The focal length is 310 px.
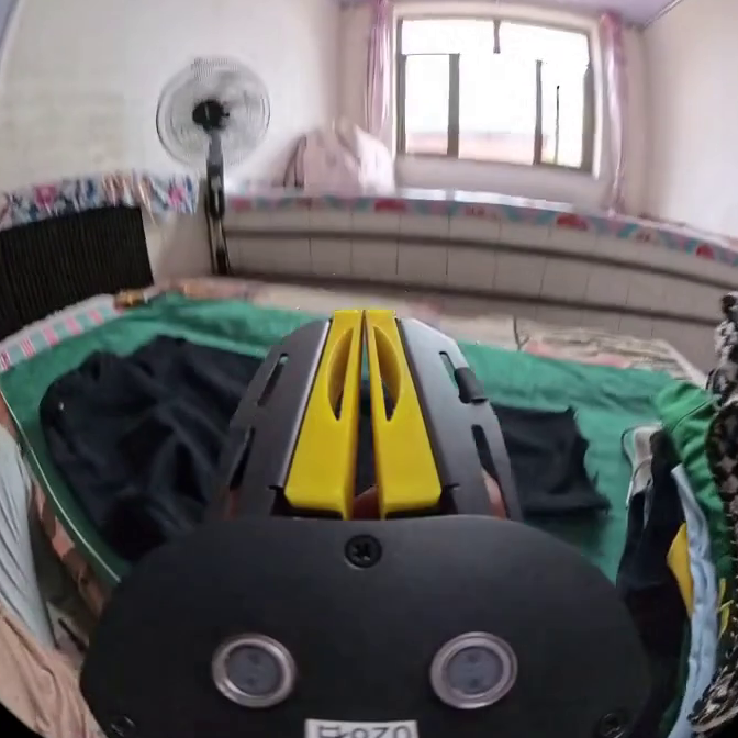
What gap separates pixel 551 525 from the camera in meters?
0.434

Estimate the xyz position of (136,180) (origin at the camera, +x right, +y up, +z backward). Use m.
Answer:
(-1.262, 0.947, -1.191)

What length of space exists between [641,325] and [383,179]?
9.274ft

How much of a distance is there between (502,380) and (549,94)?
14.173 ft

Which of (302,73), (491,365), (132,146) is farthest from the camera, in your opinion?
(302,73)

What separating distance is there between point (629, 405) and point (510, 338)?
1.486 feet

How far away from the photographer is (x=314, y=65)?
2.363 meters

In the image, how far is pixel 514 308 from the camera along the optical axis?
5.379 feet

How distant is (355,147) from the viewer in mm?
2518

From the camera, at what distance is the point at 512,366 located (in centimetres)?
81.4

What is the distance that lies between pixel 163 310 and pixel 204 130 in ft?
2.972

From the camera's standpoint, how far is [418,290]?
175.7 cm

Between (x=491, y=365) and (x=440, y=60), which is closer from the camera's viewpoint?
(x=491, y=365)

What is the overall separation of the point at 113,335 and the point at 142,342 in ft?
0.612

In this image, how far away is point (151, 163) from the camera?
1299 millimetres

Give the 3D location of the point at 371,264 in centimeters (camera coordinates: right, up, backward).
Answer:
(1.4, 60.9, -174.8)

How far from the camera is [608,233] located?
1286mm

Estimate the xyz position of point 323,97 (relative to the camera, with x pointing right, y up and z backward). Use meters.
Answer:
(-0.555, 3.094, -2.701)

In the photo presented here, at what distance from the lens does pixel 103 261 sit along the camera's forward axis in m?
1.169

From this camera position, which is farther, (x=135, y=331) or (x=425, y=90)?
(x=425, y=90)

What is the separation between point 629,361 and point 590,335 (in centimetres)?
20.3

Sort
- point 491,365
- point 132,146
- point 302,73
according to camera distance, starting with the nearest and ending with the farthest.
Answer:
1. point 491,365
2. point 132,146
3. point 302,73
